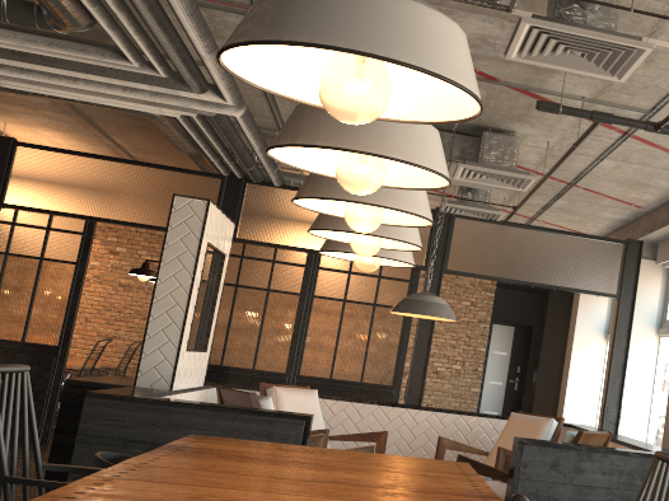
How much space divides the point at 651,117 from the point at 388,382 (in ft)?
17.6

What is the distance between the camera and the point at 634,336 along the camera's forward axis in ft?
37.2

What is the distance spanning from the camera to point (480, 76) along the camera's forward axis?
23.0ft

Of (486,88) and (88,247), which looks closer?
(486,88)

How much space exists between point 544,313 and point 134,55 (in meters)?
11.5

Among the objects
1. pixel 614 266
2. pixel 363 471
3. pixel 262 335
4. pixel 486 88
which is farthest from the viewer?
pixel 262 335

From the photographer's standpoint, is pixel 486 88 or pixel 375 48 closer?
pixel 375 48

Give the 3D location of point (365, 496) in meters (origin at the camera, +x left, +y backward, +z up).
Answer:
(-0.10, -3.25, -0.72)

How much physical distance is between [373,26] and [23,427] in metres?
2.88

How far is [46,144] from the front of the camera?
13.4 meters

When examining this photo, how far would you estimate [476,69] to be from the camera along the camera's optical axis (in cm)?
686

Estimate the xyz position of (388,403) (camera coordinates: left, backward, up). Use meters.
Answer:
(-0.49, -9.84, -1.37)

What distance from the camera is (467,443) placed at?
978cm

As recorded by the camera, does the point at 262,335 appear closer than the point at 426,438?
No

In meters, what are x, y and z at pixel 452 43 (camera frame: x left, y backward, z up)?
(-0.15, -1.45, 0.28)

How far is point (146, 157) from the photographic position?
13.1 meters

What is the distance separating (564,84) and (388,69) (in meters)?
4.66

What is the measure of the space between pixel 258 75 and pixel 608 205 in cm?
967

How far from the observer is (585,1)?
464cm

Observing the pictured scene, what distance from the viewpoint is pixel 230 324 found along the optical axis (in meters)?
11.8

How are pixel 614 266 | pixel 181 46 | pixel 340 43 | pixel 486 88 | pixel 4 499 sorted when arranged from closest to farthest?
pixel 340 43 < pixel 4 499 < pixel 181 46 < pixel 486 88 < pixel 614 266

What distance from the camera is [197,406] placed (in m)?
6.47

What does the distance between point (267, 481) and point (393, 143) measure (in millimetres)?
1656
